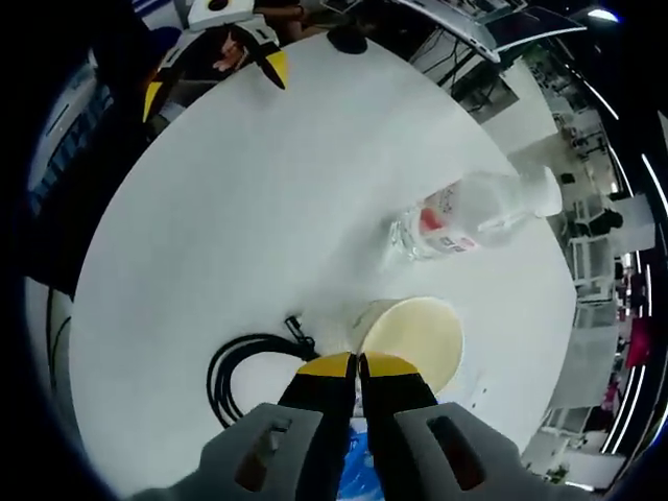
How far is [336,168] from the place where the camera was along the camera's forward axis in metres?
0.237

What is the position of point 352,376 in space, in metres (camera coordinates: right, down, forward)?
(-0.002, 0.055, 0.088)

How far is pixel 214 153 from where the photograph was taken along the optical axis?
0.186 meters

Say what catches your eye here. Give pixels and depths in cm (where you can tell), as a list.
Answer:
- cream paper cup [412, 340]: 12.3 cm
- packet [360, 475]
- cable [239, 357]
- table [240, 208]: 19.4 cm
- bottle [470, 217]: 13.8 cm

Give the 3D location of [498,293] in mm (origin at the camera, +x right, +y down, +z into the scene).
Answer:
(241, 68, 317)

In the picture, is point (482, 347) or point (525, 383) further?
point (525, 383)

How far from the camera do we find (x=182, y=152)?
0.560 ft

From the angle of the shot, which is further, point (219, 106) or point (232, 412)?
point (219, 106)

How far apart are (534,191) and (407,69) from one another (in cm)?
40.3

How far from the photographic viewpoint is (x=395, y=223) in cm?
24.7

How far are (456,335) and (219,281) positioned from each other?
0.662ft

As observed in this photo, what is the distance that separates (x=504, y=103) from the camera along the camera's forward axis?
1.117m

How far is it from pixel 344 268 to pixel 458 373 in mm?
231

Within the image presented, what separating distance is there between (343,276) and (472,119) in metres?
0.439

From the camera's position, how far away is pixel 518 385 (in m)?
0.334

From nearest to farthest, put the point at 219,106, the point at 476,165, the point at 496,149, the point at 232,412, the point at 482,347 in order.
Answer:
1. the point at 232,412
2. the point at 219,106
3. the point at 482,347
4. the point at 476,165
5. the point at 496,149

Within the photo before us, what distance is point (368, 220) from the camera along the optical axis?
243 millimetres

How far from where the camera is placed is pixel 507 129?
1.243m
